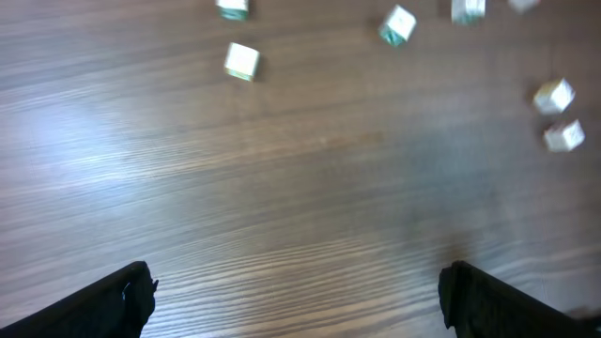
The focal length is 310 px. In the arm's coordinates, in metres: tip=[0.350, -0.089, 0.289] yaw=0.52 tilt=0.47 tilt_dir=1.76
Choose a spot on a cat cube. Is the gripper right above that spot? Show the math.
Cat cube: pixel (397, 27)
Going straight down, the gripper lands at: (262, 191)
Error right in the image ~ 0.168 m
Error up in the image ~ 0.213 m
Image right, in the arm's axes = (cos(yaw), sin(yaw)) = (cos(0.52), sin(0.52)) = (0.868, 0.497)
Image up, in the arm's axes = (-sin(yaw), cos(yaw)) = (-0.497, 0.868)
Move = error right * image right + error up * image up = 0.168 * (0.868, 0.497) + 0.213 * (-0.497, 0.868) = (0.040, 0.268) m
New position = tip + move = (0.350, -0.089) + (0.040, 0.268) = (0.390, 0.179) m
Length of the move = sqrt(0.040**2 + 0.268**2) = 0.271 m
Lined up (within 0.02 m)? 0.271 >= 0.02, so no
